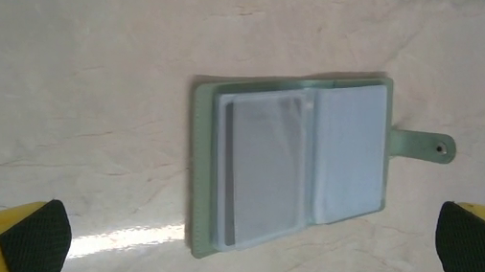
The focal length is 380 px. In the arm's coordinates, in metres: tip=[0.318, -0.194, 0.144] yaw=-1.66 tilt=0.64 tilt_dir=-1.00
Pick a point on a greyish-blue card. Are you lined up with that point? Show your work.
Greyish-blue card: at (265, 170)
Going straight down, the gripper lands at: (132, 131)
Error right in the picture: about 0.076 m
Error up in the picture: about -0.031 m
Picture right, in the arm's axes = (cos(yaw), sin(yaw)) = (cos(-1.66), sin(-1.66)) = (-0.089, -0.996)
Picture up, in the arm's axes = (-sin(yaw), cos(yaw)) = (0.996, -0.089)
Move = error right * picture right + error up * picture up = 0.076 * (-0.089, -0.996) + (-0.031) * (0.996, -0.089) = (-0.038, -0.073) m
Target = tip + move = (0.318, -0.194) + (-0.038, -0.073) = (0.280, -0.267) m
Length of the move = sqrt((-0.038)^2 + (-0.073)^2) = 0.082 m
Lined up (within 0.02 m)? 0.082 >= 0.02, so no
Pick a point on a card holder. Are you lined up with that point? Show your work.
Card holder: at (205, 167)
Going straight down, the gripper lands at: (132, 131)
Error right in the picture: about 0.038 m
Error up in the picture: about -0.025 m
Picture right, in the arm's axes = (cos(yaw), sin(yaw)) = (cos(-1.66), sin(-1.66)) = (-0.089, -0.996)
Picture up, in the arm's axes = (-sin(yaw), cos(yaw)) = (0.996, -0.089)
Move = error right * picture right + error up * picture up = 0.038 * (-0.089, -0.996) + (-0.025) * (0.996, -0.089) = (-0.028, -0.036) m
Target = tip + move = (0.318, -0.194) + (-0.028, -0.036) = (0.290, -0.230) m
Length of the move = sqrt((-0.028)^2 + (-0.036)^2) = 0.046 m
Lined up (within 0.02 m)? 0.046 >= 0.02, so no
